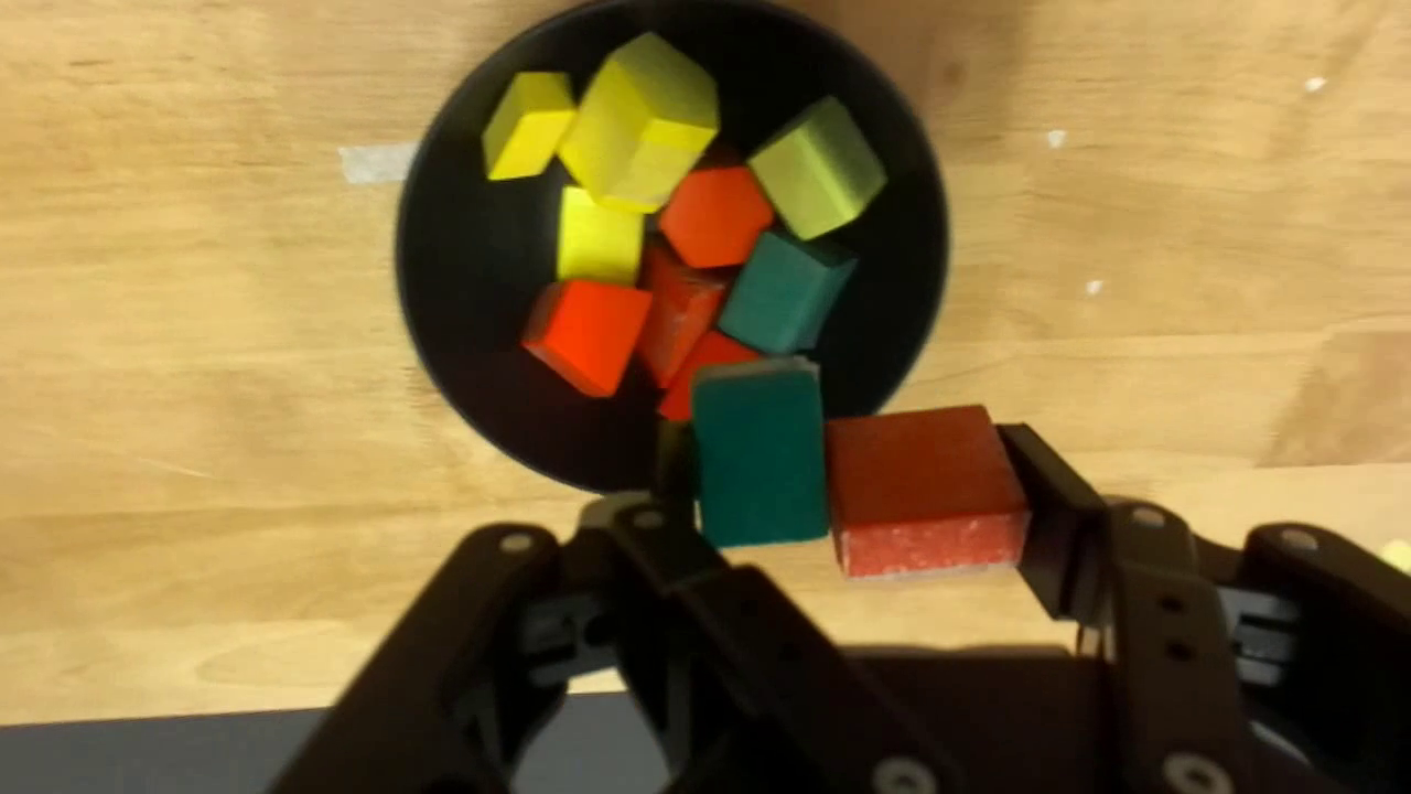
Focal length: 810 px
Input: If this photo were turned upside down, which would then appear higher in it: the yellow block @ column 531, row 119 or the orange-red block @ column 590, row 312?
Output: the orange-red block
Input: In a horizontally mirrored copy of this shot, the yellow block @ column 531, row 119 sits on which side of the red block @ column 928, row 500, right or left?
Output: right
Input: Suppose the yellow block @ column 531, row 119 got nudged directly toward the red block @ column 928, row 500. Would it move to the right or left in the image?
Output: right
